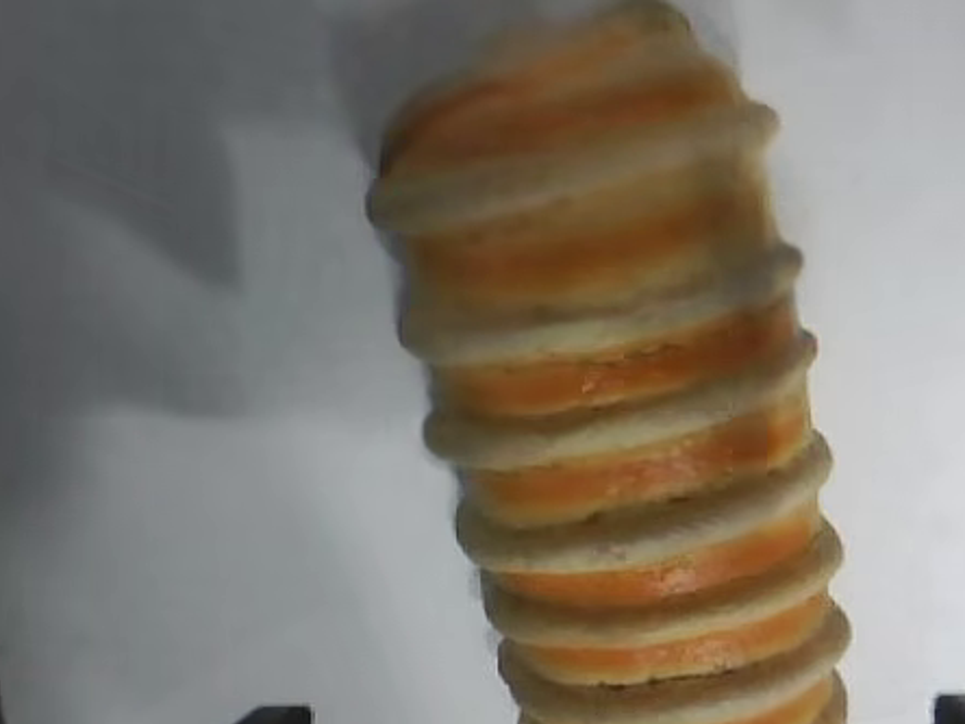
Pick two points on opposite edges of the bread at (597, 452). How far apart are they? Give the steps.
Actual size ≈ 5.3 cm
Edges: (464, 485), (808, 400)
Apparent size = √((808 − 464)² + (485 − 400)²) = 354 px
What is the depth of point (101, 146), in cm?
17.7
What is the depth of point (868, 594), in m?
0.201
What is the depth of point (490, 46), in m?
0.170
